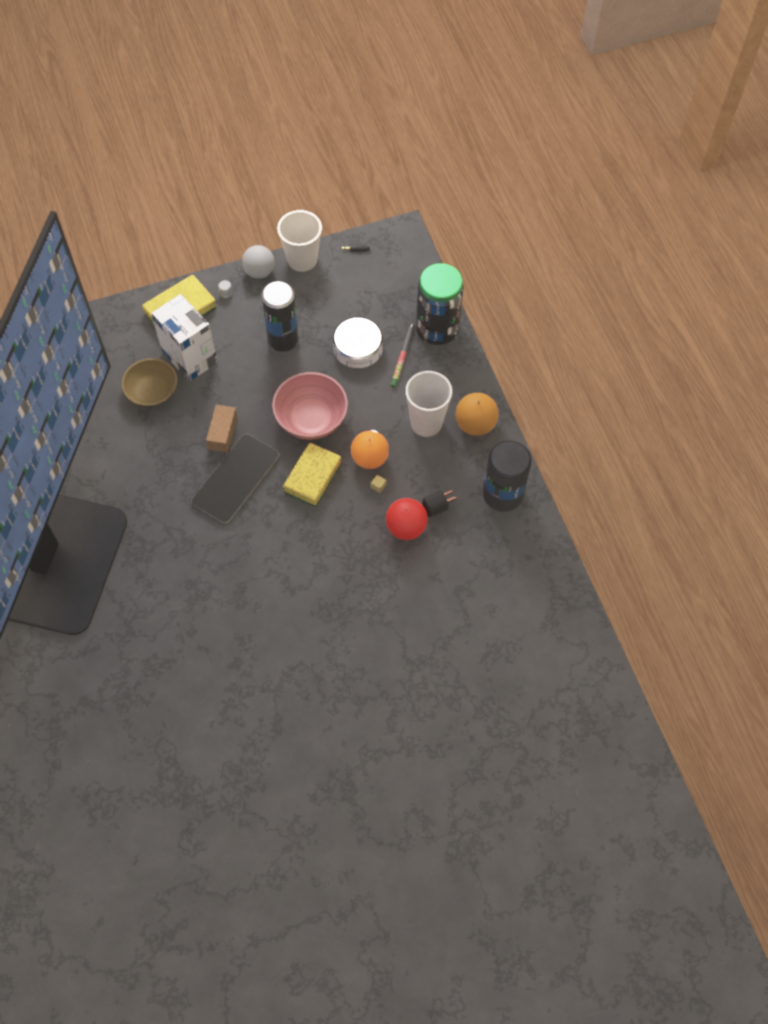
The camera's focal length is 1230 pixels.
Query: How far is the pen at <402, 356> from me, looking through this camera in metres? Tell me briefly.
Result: Roughly 2.09 meters.
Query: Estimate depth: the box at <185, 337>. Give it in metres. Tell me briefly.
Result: Around 1.98 meters.
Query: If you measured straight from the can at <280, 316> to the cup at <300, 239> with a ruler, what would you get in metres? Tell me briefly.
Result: 0.24 meters or so.
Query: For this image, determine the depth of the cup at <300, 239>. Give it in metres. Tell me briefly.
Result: 2.18 meters or so.
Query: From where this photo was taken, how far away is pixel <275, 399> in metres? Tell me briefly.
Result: Roughly 2.01 meters.
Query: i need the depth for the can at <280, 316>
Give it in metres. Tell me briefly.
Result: It's 2.01 meters away.
